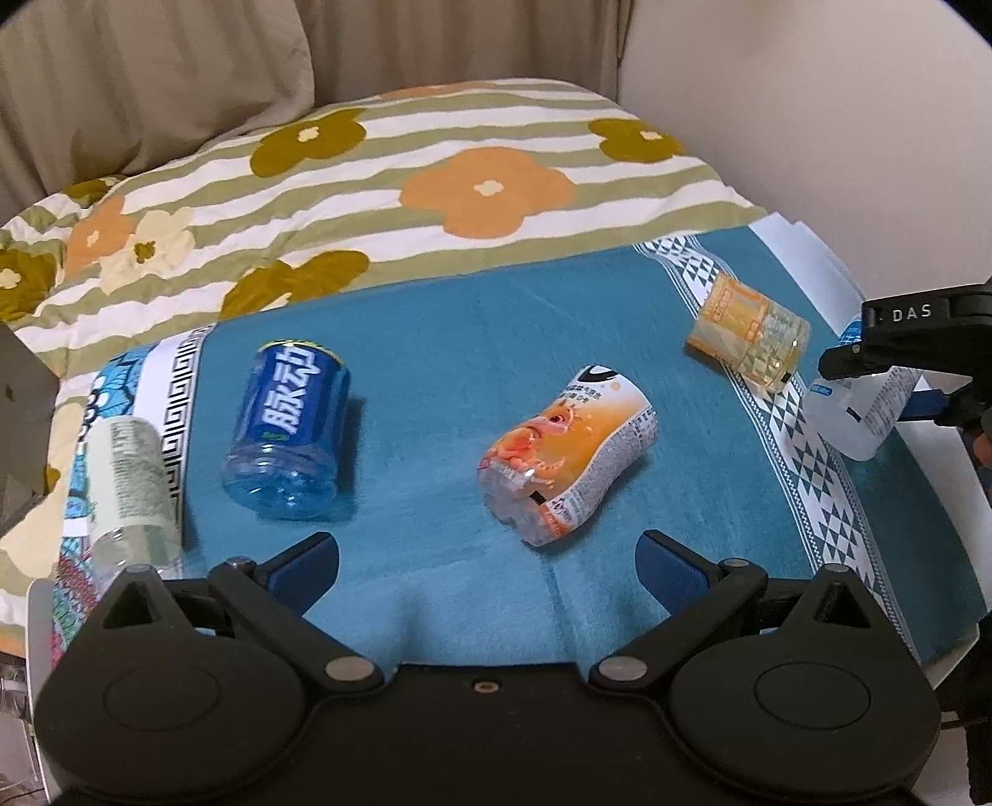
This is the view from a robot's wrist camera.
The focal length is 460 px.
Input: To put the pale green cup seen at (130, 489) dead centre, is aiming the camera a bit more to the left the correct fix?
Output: yes
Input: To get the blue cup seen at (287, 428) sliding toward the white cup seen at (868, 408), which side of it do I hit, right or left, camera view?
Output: left
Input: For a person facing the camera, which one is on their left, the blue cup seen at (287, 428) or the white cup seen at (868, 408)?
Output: the white cup
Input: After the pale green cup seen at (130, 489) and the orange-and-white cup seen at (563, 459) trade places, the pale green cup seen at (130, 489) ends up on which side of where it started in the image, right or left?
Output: right
